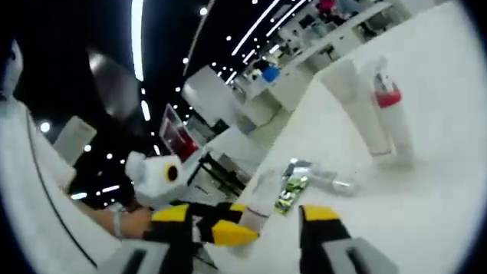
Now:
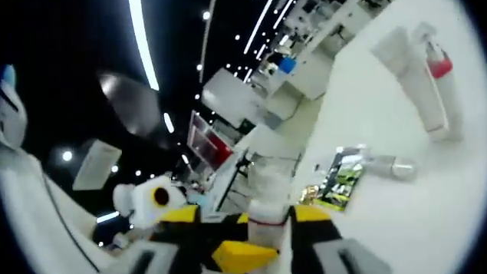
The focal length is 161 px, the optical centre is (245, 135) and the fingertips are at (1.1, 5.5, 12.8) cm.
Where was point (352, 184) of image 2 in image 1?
[297, 192]
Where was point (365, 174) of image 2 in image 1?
[309, 185]
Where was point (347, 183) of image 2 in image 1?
[293, 190]
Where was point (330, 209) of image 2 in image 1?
[275, 212]
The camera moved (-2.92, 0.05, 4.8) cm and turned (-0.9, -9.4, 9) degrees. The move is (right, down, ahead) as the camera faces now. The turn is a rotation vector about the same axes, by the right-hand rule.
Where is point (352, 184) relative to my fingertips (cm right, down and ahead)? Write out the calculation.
Match in image 1: (297, 192)
Lens distortion: too large to triangulate
Estimated depth ≈ 26.3 cm
Right of the camera ≈ 21.7 cm
Down from the camera ≈ 10.0 cm
From the fingertips = (right, down, depth) - fingertips = (21.7, 10.0, 26.3) - (1.1, 5.5, 12.8) = (20.6, 4.5, 13.5) cm
Between the fingers? no
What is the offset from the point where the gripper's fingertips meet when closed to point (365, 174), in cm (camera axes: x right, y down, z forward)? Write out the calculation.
Match in image 1: (309, 185)
Lens distortion: too large to triangulate
Estimated depth ≈ 24.7 cm
Right of the camera ≈ 23.8 cm
Down from the camera ≈ 7.8 cm
From the fingertips = (right, down, depth) - fingertips = (23.8, 7.8, 24.7) - (1.1, 5.5, 12.8) = (22.7, 2.3, 11.9) cm
Between the fingers? no
